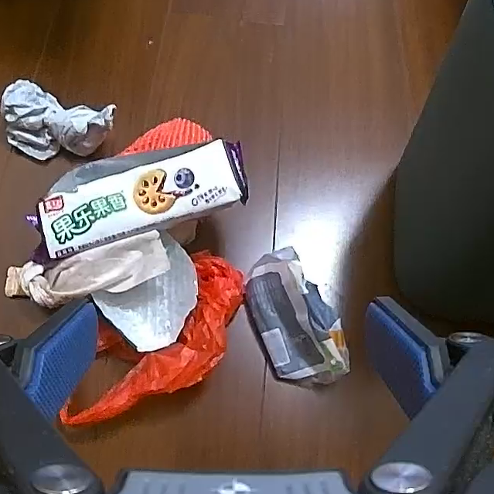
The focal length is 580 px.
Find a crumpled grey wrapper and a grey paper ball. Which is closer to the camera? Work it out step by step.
Crumpled grey wrapper: pixel (296, 319), depth ≈ 45.1 cm
Grey paper ball: pixel (49, 122), depth ≈ 53.2 cm
Depths: 45.1 < 53.2
Closer to the camera: crumpled grey wrapper
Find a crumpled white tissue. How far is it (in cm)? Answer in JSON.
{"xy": [149, 302], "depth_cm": 43.4}
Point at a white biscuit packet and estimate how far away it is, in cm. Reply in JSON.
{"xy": [141, 205], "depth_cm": 44.2}
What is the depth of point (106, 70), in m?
0.606
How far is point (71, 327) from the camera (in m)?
0.115
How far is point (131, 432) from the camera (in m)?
0.423
